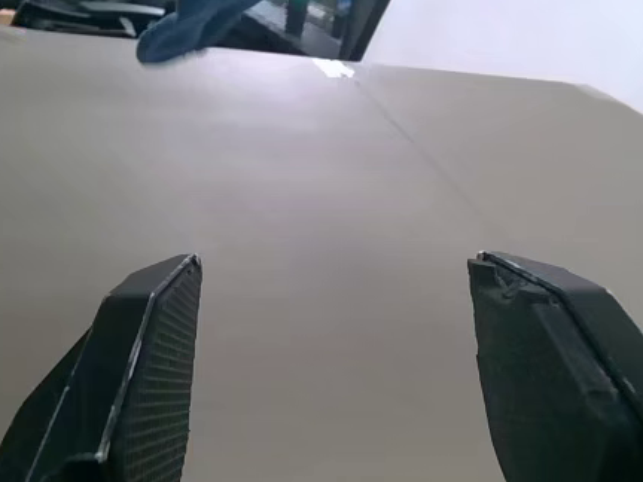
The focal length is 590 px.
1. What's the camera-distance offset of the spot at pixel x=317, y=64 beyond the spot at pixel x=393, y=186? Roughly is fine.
264 mm.
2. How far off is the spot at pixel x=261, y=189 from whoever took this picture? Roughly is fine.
408 mm.
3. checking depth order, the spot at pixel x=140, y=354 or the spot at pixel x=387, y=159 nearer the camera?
The spot at pixel x=140, y=354.
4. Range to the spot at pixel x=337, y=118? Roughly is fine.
564 mm.
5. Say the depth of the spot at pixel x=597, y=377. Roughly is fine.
67 mm.
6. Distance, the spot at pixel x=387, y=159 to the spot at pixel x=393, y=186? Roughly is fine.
54 mm.
